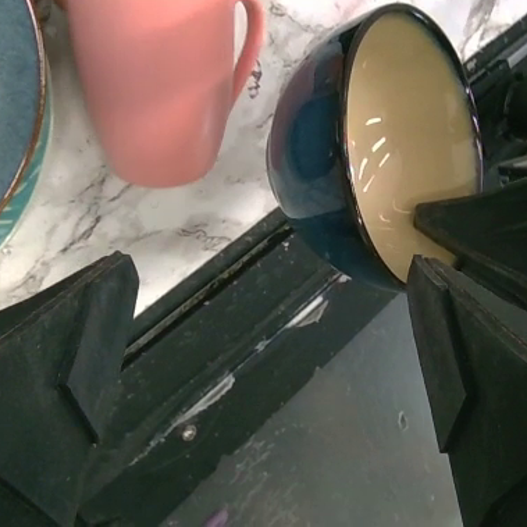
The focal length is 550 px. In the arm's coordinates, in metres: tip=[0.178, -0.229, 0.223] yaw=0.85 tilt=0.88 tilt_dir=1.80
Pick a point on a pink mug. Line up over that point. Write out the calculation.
Pink mug: at (166, 68)
Spot straight below the gripper: (73, 175)
Error right in the image ≈ 0.024 m
Error up in the image ≈ 0.058 m
Image right, in the arm's axes = (cos(yaw), sin(yaw)) = (cos(0.85), sin(0.85)) = (0.660, 0.751)
Image up, in the arm's axes = (-sin(yaw), cos(yaw)) = (-0.751, 0.660)
Move = error right × image right + error up × image up = 0.024 × (0.660, 0.751) + 0.058 × (-0.751, 0.660) = (-0.028, 0.056) m
Target = tip + move = (0.178, -0.229) + (-0.028, 0.056) = (0.150, -0.173) m
Distance to move = √((-0.028)² + 0.056²) = 0.063 m
Lined up before moving (within 0.02 m)? 0.063 ≥ 0.02, so no
